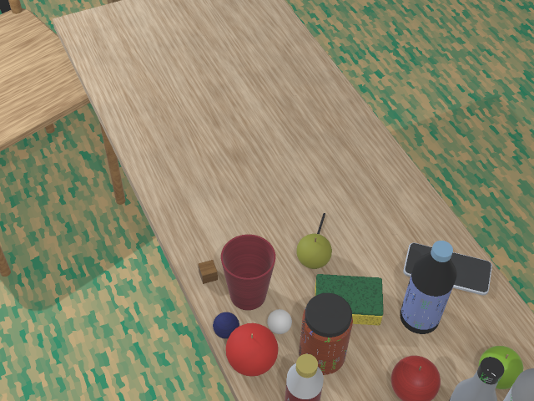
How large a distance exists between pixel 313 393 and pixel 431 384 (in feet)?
0.614

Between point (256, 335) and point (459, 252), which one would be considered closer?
point (256, 335)

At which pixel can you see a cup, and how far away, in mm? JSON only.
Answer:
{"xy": [248, 264], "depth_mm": 1299}

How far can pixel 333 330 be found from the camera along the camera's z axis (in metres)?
1.122

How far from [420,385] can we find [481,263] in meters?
0.301

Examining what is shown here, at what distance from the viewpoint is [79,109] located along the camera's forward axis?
2512 millimetres

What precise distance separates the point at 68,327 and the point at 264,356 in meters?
0.991

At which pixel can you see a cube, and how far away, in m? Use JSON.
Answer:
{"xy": [208, 271], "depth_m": 1.308}

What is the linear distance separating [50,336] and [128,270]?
0.887ft

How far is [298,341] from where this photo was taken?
126.0 centimetres

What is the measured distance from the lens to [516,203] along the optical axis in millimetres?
2306

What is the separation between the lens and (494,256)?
2185 mm

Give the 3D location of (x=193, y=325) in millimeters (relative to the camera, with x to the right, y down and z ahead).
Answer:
(-190, 325, 2026)

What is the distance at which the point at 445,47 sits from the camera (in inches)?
108.12

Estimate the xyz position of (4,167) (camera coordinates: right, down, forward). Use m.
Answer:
(-0.794, -0.100, 2.351)

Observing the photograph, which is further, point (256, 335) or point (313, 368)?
point (256, 335)

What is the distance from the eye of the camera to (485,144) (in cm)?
245.3

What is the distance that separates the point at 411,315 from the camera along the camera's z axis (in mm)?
1244
